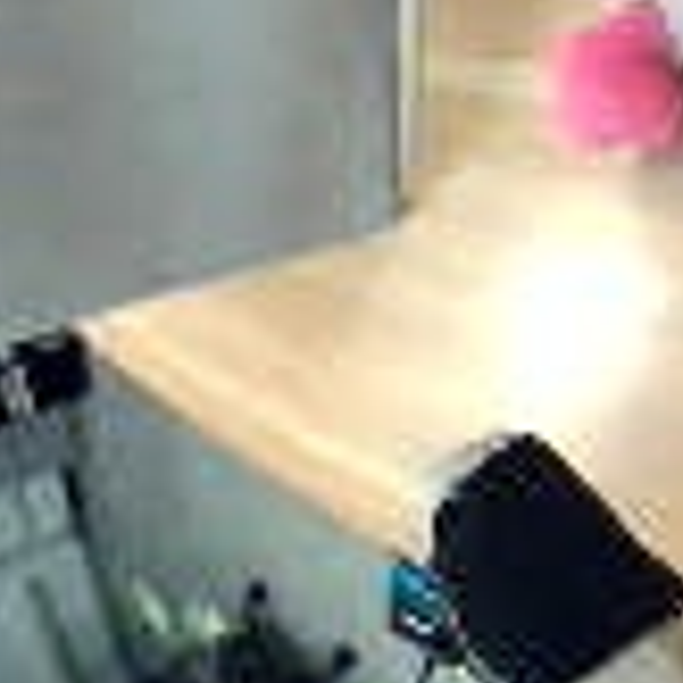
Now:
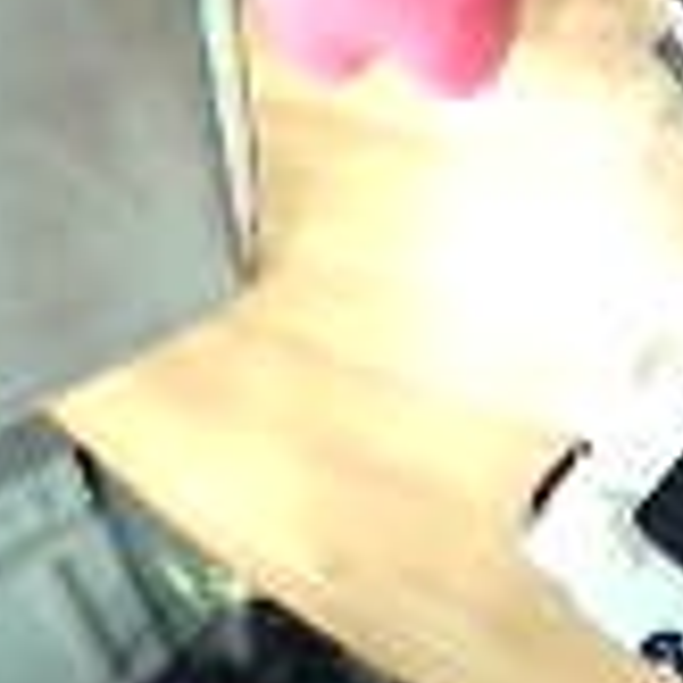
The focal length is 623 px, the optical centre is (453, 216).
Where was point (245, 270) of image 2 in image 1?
[400, 203]
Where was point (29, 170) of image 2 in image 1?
[298, 100]
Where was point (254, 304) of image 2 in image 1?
[390, 240]
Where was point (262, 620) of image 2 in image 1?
[247, 643]
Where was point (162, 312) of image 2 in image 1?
[349, 219]
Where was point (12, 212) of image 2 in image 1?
[285, 124]
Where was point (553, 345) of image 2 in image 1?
[623, 245]
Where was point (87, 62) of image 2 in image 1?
[339, 40]
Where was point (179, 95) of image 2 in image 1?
[379, 71]
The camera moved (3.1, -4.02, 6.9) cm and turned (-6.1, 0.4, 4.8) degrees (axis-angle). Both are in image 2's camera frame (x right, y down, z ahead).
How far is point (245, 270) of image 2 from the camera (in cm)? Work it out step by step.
Match in image 1: (400, 203)
Lens distortion: small
With the camera's turn undone = (400, 203) rotated by (6.1, -0.4, -4.8) degrees = (391, 141)
Disparity in x = 391 - 245 = 146 px
Pixels from centre = 391 - 453 = -62 px
Depth = (focal length × move right - pixels from centre × move ahead) / disparity = (623 × 3.1 - (-62) × 6.9) / 146 = (1931.3 - (-427.8)) / 146 = 2359.1 / 146 = 16.2 cm
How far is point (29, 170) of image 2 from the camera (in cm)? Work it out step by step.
Match in image 1: (298, 100)
Lens distortion: too large to triangulate
Depth ≈ 10.5 cm
